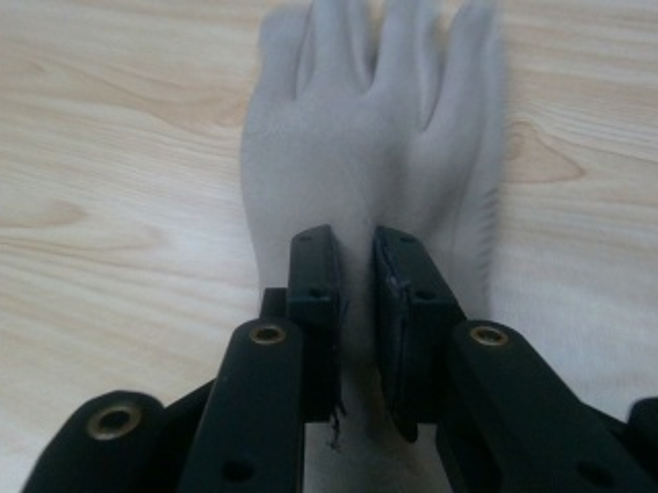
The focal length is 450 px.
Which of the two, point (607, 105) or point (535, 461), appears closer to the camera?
point (535, 461)

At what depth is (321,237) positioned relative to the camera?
101 millimetres

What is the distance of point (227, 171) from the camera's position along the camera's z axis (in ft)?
0.532

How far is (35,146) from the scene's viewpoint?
0.588ft

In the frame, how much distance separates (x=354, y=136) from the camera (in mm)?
129

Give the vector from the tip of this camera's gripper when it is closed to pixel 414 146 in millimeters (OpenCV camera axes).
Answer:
(21, -35, 18)

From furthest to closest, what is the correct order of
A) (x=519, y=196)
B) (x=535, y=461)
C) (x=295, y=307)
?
(x=519, y=196), (x=295, y=307), (x=535, y=461)

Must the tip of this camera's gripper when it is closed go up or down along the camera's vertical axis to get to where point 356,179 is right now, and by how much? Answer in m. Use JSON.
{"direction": "up", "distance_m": 0.024}

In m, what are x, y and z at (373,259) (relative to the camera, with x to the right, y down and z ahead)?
(0.010, 0.003, 0.103)

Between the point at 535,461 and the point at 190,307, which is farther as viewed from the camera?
the point at 190,307

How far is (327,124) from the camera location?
0.449 ft

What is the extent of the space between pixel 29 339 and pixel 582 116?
0.659ft

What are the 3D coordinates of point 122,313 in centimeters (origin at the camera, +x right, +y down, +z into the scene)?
(-6.7, 2.2, 14.1)

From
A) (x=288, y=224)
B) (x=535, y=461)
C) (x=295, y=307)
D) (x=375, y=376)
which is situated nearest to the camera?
(x=535, y=461)

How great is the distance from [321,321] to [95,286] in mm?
104

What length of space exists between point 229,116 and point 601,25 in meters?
0.148

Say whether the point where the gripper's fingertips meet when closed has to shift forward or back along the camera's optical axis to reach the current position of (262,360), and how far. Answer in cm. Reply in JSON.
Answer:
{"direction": "back", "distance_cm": 4.7}

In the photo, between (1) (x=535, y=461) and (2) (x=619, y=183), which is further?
(2) (x=619, y=183)

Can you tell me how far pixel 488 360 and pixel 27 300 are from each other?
15.0 centimetres

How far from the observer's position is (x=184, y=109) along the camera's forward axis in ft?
0.587

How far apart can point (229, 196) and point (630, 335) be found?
12.8 cm

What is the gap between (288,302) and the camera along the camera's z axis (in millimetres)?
78

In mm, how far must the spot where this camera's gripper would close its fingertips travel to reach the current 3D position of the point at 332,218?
14

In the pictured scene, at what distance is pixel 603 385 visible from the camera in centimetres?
11.8

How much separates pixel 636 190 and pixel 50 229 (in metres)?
0.200

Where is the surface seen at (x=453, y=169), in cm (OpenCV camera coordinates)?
(3.4, -2.1, 12.5)

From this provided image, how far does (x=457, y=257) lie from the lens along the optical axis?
11.5cm
